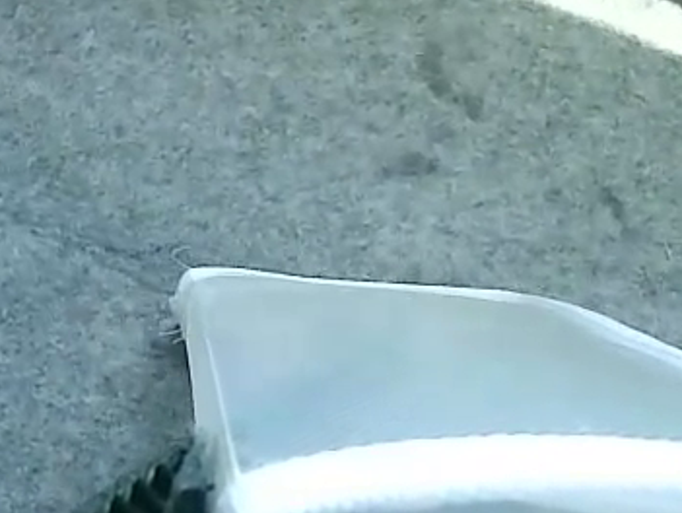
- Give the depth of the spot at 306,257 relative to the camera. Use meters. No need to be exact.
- 0.32 m.
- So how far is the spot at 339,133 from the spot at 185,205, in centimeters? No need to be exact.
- 7 cm.
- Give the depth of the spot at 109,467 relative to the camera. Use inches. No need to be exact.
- 11 in.
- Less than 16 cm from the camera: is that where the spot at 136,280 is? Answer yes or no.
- No.
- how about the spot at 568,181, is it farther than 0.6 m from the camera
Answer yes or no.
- No.
